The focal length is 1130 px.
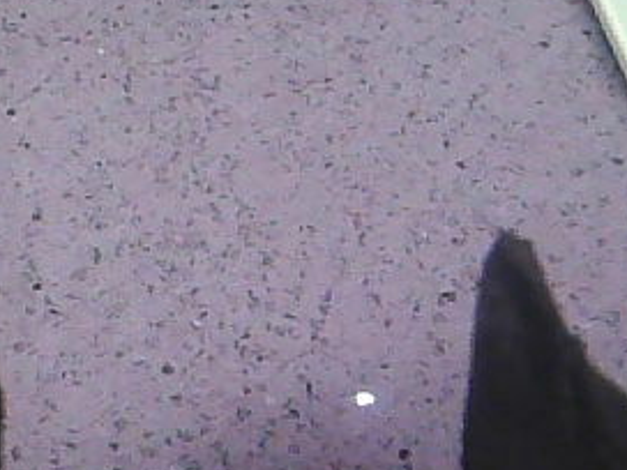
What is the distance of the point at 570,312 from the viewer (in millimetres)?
287

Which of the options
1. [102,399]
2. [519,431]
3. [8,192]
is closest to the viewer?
[519,431]

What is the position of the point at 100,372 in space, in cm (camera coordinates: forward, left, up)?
(27.7, 5.2, -3.3)

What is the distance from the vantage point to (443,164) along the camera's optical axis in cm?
30.3

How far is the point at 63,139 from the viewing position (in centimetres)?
30.3

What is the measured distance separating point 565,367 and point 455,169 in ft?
0.671

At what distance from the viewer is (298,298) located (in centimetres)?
28.7

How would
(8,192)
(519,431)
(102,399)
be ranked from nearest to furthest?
(519,431), (102,399), (8,192)

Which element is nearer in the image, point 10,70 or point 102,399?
point 102,399

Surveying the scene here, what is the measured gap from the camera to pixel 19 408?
27.2 cm

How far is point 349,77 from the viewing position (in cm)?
31.4

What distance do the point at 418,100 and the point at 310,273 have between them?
0.059m

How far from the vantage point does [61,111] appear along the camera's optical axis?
306 millimetres

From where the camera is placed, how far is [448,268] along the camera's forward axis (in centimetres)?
29.2

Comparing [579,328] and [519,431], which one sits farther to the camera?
[579,328]

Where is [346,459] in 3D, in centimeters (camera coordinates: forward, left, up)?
(27.2, -0.8, -5.2)

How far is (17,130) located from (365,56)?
99 mm

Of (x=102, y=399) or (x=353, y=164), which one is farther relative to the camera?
(x=353, y=164)

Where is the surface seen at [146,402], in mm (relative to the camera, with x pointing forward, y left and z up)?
(274, 40, -40)

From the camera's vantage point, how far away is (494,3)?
0.325 metres

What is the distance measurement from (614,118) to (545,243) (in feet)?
0.142

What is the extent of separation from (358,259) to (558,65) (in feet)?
0.270

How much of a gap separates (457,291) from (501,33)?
8.0 centimetres
